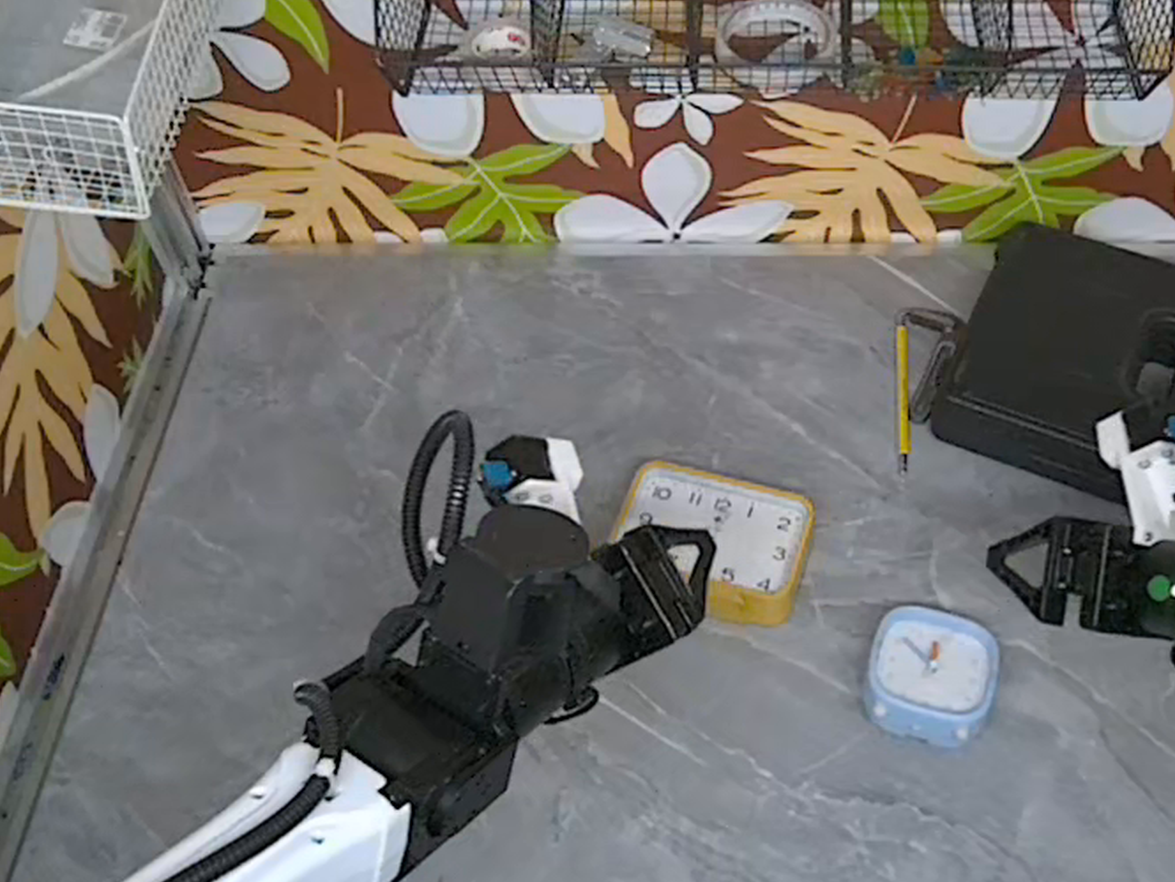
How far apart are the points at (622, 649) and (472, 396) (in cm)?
45.4
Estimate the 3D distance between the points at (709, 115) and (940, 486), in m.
0.385
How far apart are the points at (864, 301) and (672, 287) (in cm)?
18.1
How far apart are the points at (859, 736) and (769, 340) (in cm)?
38.6
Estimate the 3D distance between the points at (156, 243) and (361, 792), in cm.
82.3
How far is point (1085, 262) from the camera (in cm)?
116.5
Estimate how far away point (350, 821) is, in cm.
54.8
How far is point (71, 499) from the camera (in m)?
1.076
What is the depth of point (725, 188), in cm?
122.0
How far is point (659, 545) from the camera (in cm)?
74.4
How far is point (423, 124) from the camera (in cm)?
116.1
